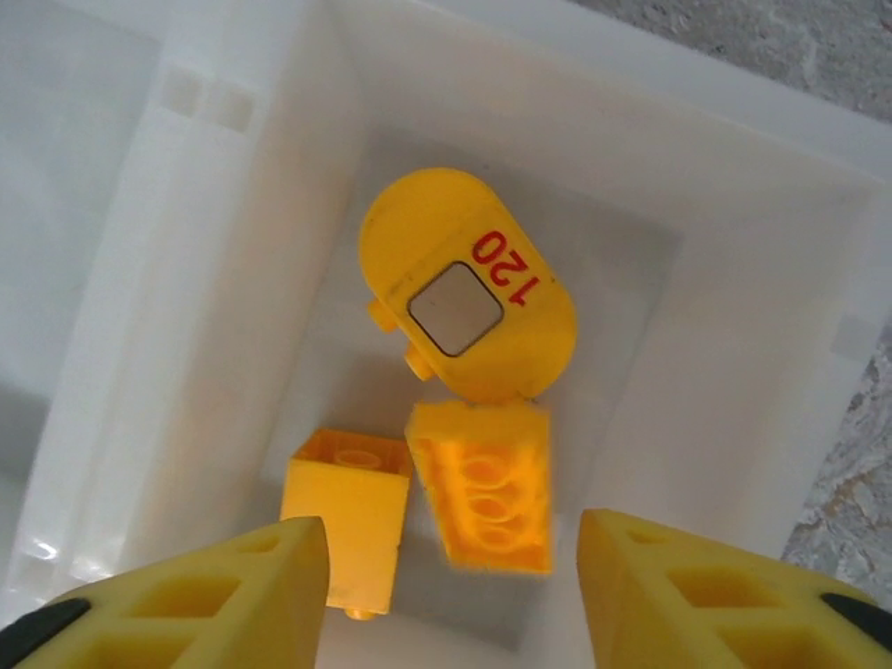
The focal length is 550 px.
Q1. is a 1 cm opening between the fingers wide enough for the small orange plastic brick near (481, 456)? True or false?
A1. false

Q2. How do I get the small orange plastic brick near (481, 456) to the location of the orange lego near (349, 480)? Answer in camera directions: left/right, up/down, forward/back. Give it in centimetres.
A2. left by 3.3, then down by 0.8, then forward by 1.0

